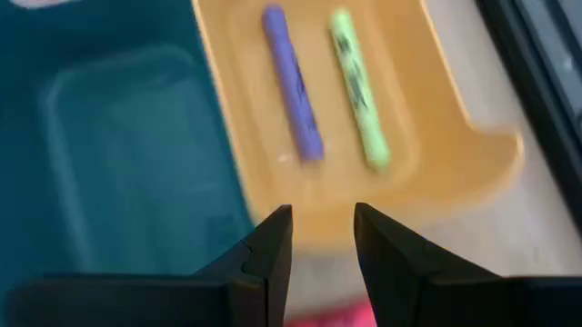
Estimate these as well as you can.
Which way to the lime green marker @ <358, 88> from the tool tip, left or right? Right.
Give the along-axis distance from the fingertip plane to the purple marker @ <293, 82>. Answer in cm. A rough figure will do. About 13cm.
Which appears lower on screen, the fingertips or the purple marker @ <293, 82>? The fingertips.
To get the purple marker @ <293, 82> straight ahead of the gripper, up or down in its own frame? Up.
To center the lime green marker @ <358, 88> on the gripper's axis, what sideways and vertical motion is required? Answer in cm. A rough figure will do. Right 4cm and up 3cm.
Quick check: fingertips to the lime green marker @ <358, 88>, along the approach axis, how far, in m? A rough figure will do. About 0.13m.
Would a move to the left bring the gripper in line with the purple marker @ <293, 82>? Yes.
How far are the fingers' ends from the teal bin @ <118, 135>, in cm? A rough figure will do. About 18cm.
